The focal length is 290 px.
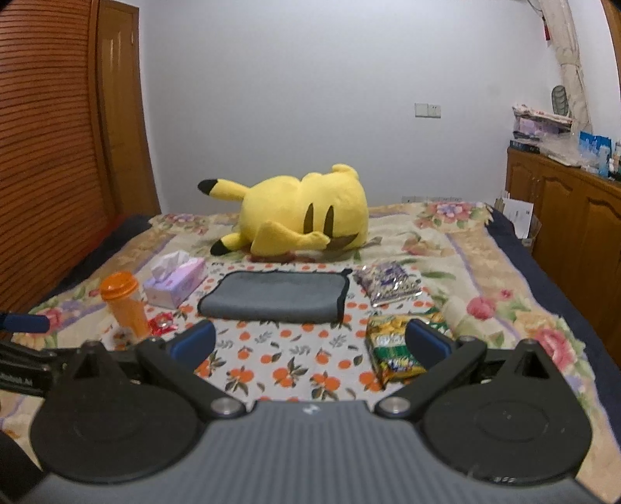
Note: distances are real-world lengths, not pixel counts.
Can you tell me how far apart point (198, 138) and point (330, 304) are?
5.825 feet

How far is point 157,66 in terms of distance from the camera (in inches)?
61.67

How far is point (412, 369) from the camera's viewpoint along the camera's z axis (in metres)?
0.377

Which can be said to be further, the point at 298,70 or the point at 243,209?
the point at 298,70

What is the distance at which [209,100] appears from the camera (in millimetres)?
1677

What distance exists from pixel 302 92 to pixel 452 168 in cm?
109.0

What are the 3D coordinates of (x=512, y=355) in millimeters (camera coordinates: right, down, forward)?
(62, 31, 70)

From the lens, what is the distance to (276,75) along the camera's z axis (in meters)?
1.563

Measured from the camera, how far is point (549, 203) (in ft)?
3.693

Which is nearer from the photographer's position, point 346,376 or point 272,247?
point 346,376

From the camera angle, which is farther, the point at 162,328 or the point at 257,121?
the point at 257,121

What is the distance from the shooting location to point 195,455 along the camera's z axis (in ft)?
0.128

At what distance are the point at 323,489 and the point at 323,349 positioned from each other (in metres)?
0.451

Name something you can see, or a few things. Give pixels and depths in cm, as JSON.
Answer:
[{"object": "green snack bag", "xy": [392, 353], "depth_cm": 39.7}]

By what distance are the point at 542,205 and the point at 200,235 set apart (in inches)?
67.74

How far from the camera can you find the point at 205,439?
0.143ft

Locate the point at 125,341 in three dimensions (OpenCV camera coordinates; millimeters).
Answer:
(-388, 180, 486)

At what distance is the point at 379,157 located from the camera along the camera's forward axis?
172.5 centimetres
